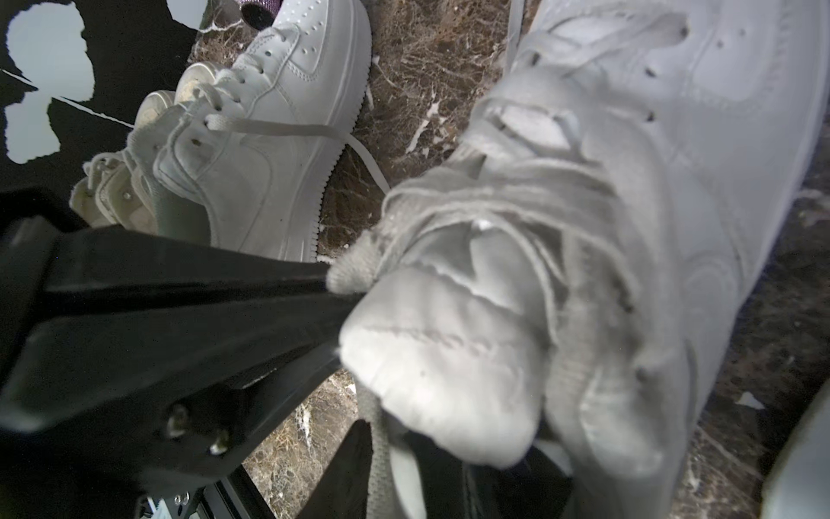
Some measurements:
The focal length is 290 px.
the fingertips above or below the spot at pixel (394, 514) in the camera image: above
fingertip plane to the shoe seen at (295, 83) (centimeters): 16.7
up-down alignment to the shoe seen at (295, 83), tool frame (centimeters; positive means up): 10.4
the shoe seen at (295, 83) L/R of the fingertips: left
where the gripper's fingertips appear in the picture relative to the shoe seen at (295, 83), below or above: below
